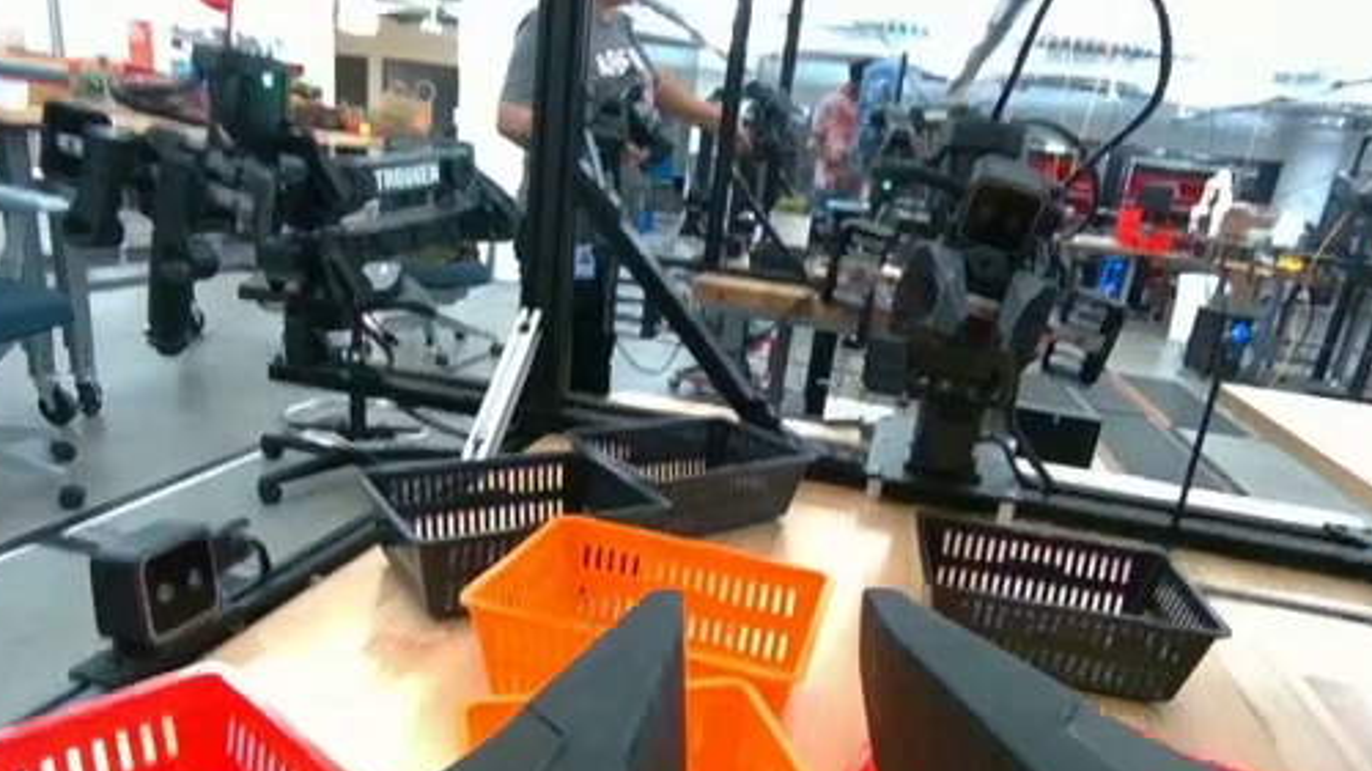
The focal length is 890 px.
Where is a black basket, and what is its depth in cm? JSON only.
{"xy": [1134, 646], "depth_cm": 46.2}
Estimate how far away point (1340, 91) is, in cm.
460.6
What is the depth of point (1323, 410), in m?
0.556
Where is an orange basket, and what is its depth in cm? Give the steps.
Location: (555, 594)
Endpoints: (462, 599), (818, 624)
Size in pixels = √((818 − 462)² + (624 − 599)²) = 357 px
True size ≈ 17.5 cm
Depth = focal length × true size ÷ size in pixels = 890 × 17.5 ÷ 357 = 43.6 cm
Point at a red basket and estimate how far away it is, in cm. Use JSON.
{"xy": [171, 755], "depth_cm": 30.9}
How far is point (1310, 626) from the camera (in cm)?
60.6
